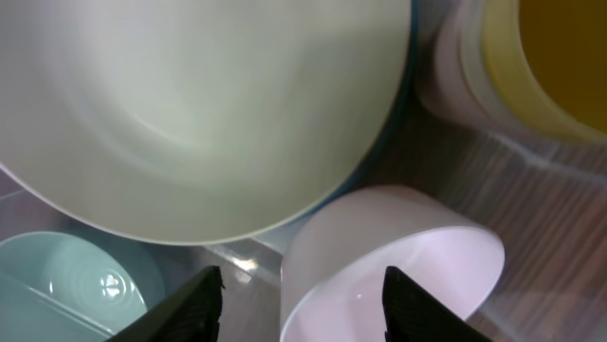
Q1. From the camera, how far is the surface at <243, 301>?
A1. 23.2 cm, roughly.

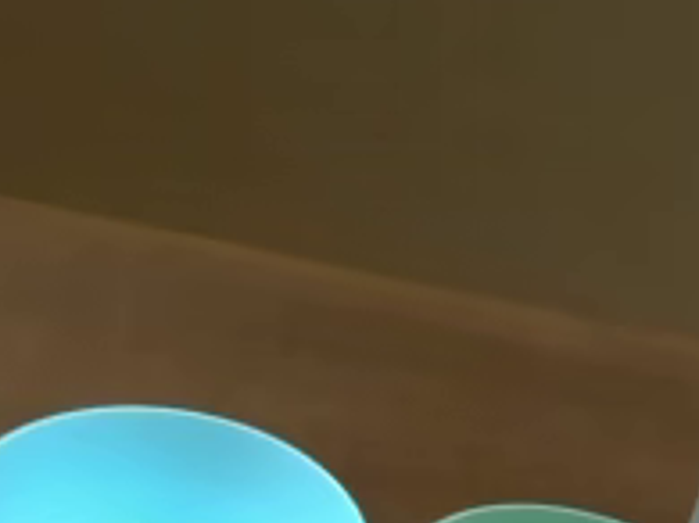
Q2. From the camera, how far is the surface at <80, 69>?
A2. 60.2 cm, roughly.

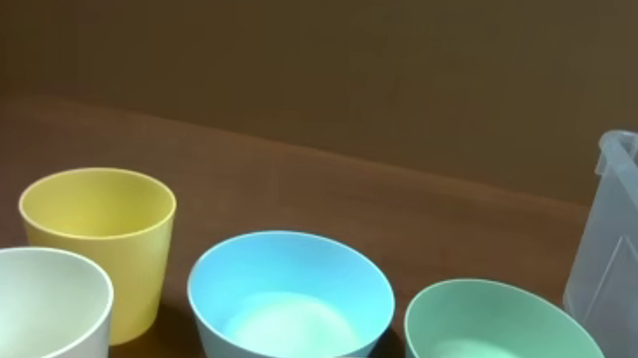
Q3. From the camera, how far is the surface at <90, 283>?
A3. 26.4 cm, roughly.

